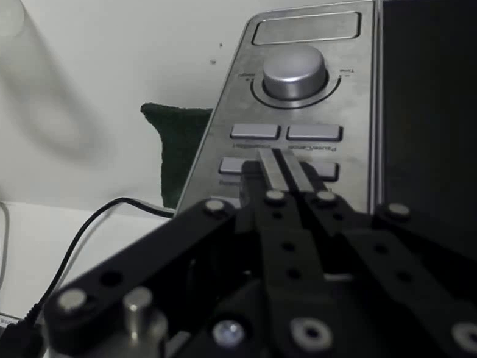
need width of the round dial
About 3.1 cm across.
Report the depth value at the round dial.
The camera is 20.6 cm from the round dial.
